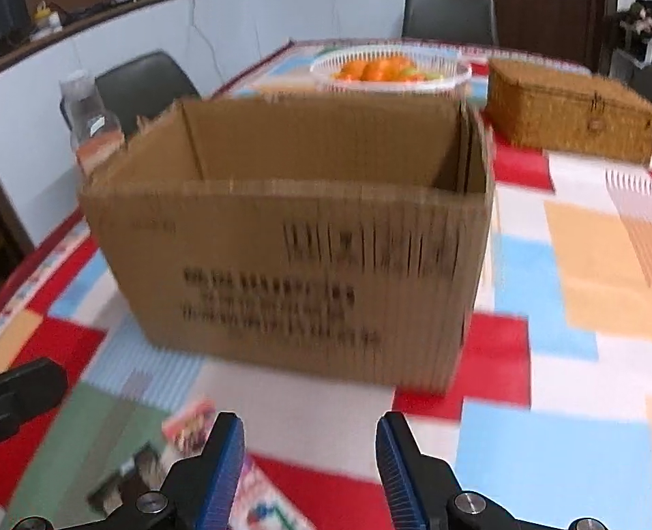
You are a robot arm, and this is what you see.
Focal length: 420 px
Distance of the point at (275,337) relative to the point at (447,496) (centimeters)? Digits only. 19.4
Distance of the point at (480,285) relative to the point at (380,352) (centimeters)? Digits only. 14.2
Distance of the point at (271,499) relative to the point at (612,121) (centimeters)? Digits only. 61.3
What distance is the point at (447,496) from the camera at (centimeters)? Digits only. 7.7
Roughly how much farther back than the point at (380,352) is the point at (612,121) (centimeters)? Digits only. 22.4
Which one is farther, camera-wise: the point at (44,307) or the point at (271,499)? point at (44,307)
